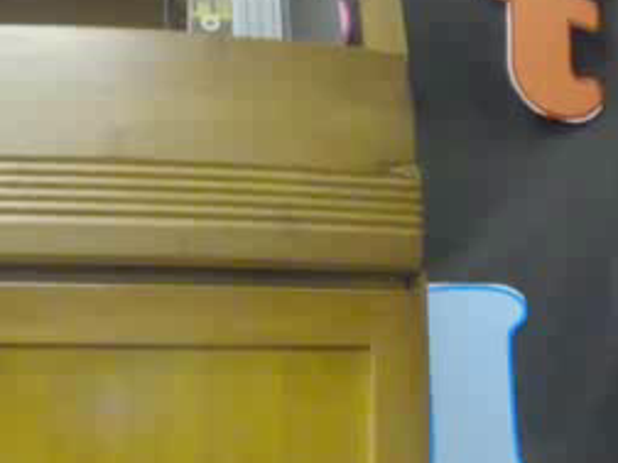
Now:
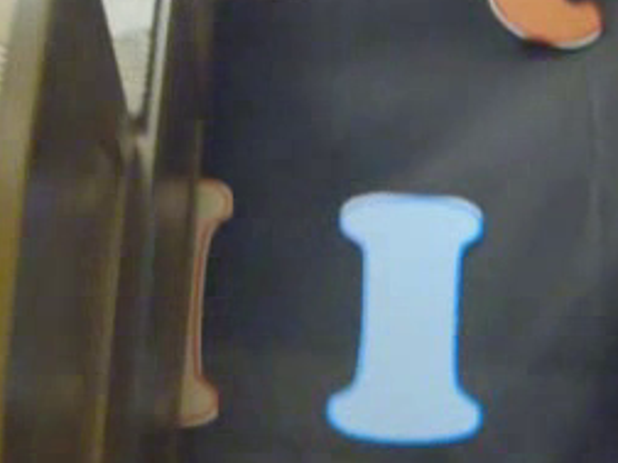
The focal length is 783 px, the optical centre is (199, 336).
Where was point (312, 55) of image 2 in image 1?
hidden
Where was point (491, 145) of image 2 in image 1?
[517, 223]
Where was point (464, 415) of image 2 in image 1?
out of view
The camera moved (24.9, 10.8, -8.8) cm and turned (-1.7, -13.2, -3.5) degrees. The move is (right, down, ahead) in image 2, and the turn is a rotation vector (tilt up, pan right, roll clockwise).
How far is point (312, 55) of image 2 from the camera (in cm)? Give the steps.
In image 1: hidden, so can't triangulate
Depth ≈ 86.2 cm
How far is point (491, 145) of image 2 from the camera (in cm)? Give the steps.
In image 1: (517, 223)
Lens distortion: too large to triangulate
Depth ≈ 84.9 cm
